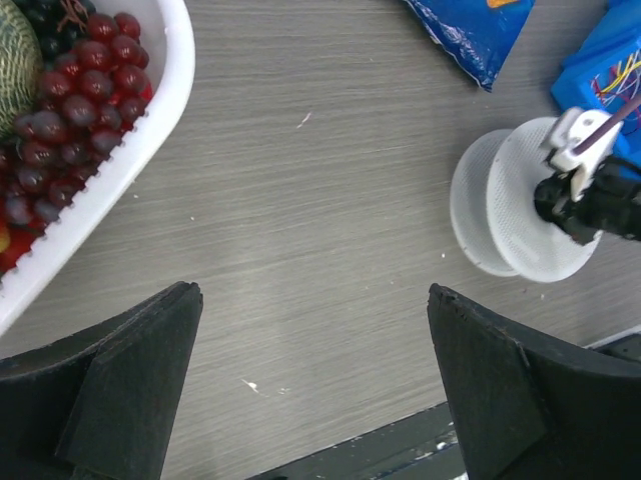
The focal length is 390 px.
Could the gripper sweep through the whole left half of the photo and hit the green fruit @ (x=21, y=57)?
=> Yes.
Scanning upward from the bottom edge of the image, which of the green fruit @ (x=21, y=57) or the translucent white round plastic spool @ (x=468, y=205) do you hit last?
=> The green fruit.
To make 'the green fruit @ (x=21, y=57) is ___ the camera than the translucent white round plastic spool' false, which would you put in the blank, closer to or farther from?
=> Farther from.
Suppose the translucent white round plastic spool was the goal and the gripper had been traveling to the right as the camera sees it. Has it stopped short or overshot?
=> Stopped short.
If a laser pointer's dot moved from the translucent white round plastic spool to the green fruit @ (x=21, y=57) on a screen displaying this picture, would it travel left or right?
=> Left.
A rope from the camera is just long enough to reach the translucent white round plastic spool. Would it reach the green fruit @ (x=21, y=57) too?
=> Yes.
